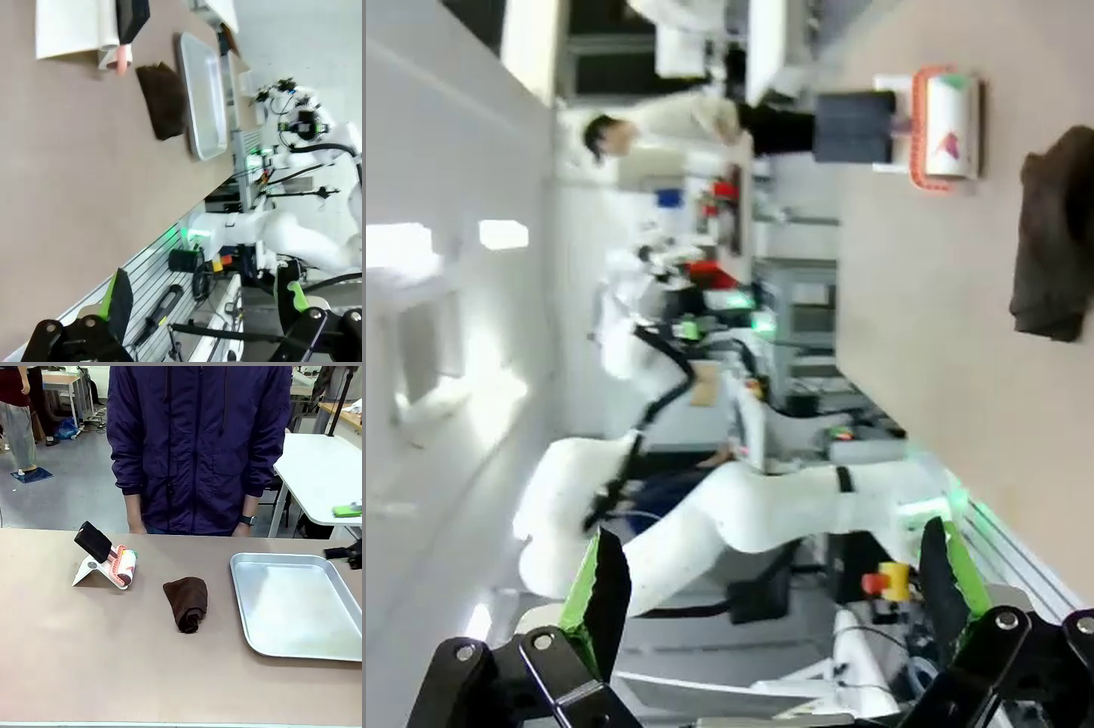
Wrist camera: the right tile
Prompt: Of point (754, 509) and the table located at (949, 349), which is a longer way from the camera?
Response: point (754, 509)

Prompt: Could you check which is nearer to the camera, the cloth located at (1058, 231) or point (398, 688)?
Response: the cloth located at (1058, 231)

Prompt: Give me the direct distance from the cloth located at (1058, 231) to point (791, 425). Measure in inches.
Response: 91.6 in

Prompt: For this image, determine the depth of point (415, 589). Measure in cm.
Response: 237.8 cm

